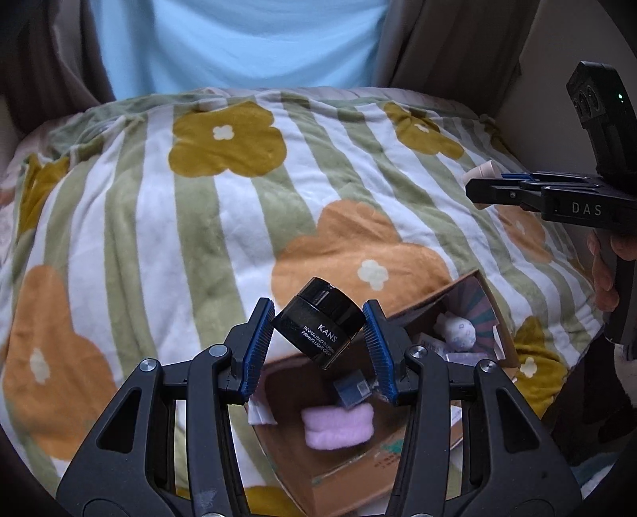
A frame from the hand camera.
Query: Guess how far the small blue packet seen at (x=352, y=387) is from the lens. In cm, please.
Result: 25.3 cm
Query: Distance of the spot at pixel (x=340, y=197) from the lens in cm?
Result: 46.1 cm
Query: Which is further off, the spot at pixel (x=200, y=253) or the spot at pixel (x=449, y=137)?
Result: the spot at pixel (x=449, y=137)
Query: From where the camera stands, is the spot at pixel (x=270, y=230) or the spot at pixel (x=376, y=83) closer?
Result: the spot at pixel (x=270, y=230)
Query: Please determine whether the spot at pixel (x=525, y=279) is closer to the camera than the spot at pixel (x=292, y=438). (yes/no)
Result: no
